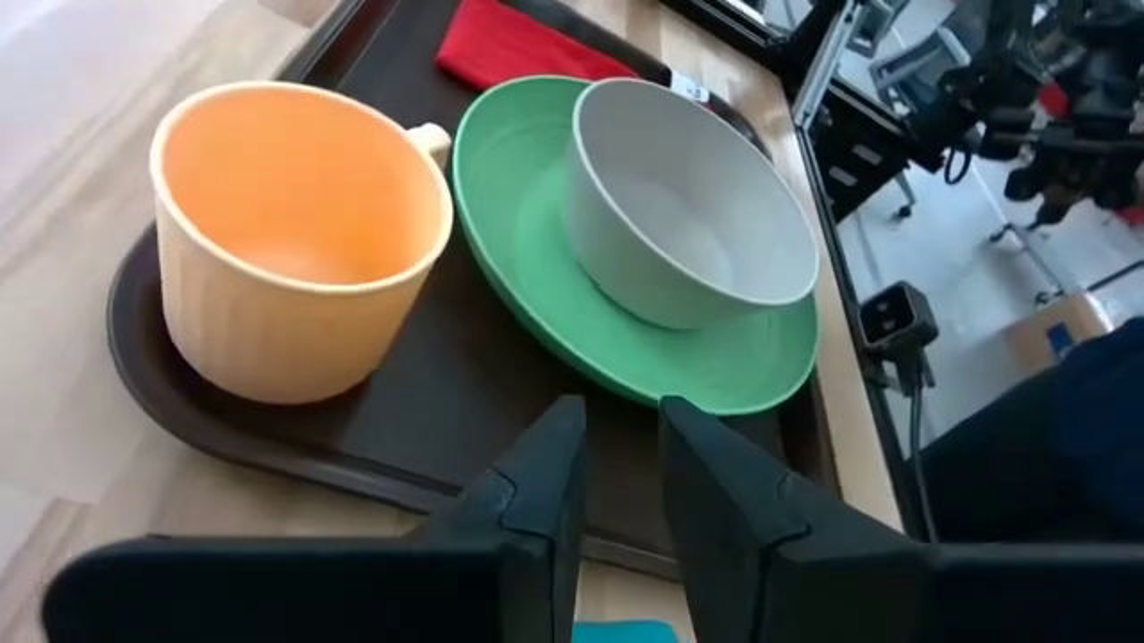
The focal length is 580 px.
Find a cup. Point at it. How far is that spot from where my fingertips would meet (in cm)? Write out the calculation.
Where the fingertips would meet: pixel (630, 428), depth ≈ 11.0 cm
Cup: pixel (304, 217), depth ≈ 23.5 cm
Forward = object depth - fingertip depth = 23.5 - 11.0 = 12.5 cm
Right of the fingertips ≈ -12.1 cm
Down from the fingertips ≈ -6.4 cm
Distance = sqrt(forward^2 + right^2 + down^2) = sqrt(12.5^2 + (-12.1)^2 + (-6.4)^2) = 18.5 cm
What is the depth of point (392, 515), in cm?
22.7
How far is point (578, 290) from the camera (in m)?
0.330
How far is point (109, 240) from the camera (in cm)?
23.1
